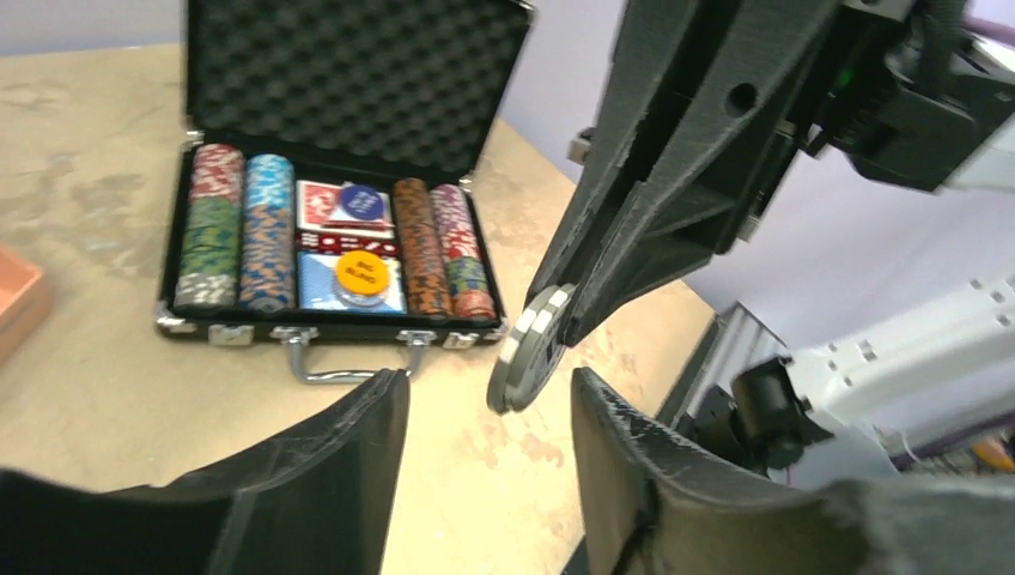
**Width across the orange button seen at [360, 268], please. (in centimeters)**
4.7 centimeters

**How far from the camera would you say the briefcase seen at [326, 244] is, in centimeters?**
48.6 centimeters

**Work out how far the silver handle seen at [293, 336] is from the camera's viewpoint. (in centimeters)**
41.4 centimeters

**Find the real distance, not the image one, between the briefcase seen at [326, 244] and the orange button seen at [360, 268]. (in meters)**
0.045 meters

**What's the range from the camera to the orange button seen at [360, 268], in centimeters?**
47.4 centimeters

